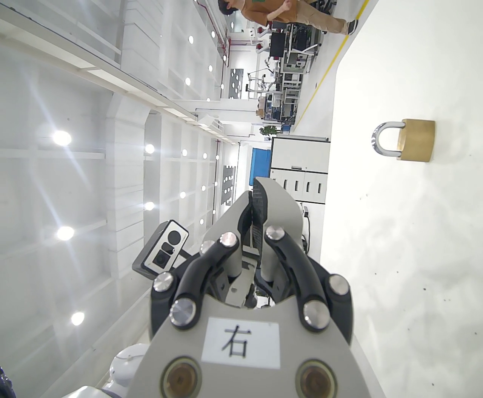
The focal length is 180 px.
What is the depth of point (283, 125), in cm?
542.3
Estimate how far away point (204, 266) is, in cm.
7.5
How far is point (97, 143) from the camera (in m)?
2.891
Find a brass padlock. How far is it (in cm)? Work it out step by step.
Position in the image: (412, 140)
Endpoints: (371, 137), (434, 141)
Apparent size = sqrt((434 - 371)^2 + (141 - 137)^2) = 63 px
Actual size: about 6.4 cm
Distance = focal length * actual size / apparent size = 180 * 6.4 / 63 = 18.3 cm
